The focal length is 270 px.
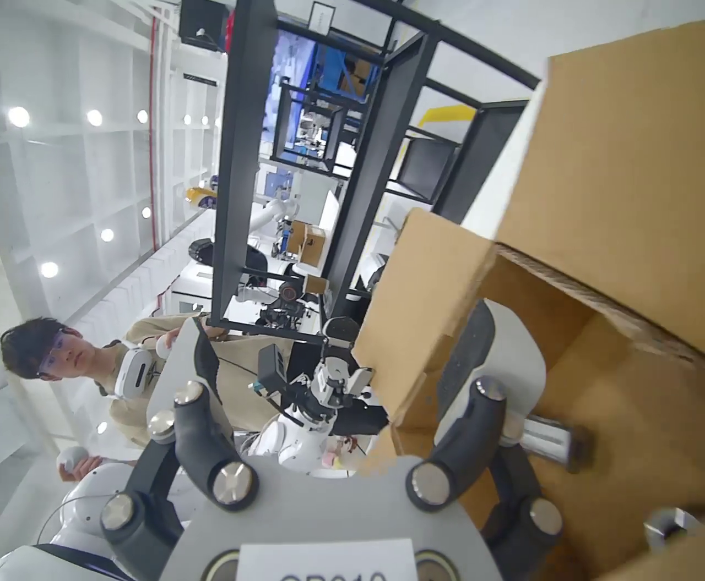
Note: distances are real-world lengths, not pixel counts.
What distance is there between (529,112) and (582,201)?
1.213 feet

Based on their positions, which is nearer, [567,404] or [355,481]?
[355,481]

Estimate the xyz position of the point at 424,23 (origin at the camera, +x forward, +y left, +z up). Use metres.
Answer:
(0.444, -0.155, 0.494)

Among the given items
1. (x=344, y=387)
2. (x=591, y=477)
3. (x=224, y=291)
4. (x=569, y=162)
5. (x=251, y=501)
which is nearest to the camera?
(x=251, y=501)

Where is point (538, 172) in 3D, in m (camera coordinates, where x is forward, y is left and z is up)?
(0.160, -0.126, 0.077)

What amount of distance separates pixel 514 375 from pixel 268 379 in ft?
1.148

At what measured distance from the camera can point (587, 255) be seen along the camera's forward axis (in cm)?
13.2

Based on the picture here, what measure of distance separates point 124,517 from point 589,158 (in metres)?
0.237

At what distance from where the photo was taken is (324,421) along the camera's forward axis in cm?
42.4

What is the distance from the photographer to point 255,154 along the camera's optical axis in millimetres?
768

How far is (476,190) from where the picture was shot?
2.648 feet

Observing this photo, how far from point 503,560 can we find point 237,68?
70.4 cm

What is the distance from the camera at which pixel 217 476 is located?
6.3 centimetres

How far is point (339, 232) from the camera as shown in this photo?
0.948 metres

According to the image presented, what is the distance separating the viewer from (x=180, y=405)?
0.078 metres

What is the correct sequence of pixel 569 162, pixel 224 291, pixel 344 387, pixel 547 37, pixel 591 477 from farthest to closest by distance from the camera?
pixel 547 37 > pixel 224 291 > pixel 344 387 > pixel 591 477 > pixel 569 162

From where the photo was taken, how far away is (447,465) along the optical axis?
2.50 inches

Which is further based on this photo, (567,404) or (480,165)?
(480,165)

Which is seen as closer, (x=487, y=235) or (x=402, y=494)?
(x=402, y=494)

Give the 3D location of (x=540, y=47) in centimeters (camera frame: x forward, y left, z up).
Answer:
(105.8, -90.1, 111.2)

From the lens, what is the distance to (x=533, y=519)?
6.4 centimetres

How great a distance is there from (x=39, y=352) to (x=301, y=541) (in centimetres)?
101.9

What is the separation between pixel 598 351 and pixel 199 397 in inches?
13.42
